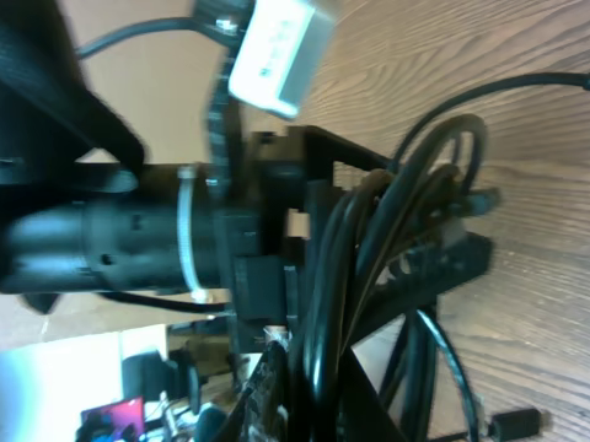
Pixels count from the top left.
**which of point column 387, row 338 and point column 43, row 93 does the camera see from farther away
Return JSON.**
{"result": "point column 387, row 338"}

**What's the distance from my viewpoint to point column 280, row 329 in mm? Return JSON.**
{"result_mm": 147}

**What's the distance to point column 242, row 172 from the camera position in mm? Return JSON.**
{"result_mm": 147}

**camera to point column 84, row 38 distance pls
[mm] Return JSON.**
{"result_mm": 793}

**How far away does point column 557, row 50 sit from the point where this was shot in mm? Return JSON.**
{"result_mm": 301}

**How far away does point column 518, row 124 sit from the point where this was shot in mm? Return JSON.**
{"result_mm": 337}

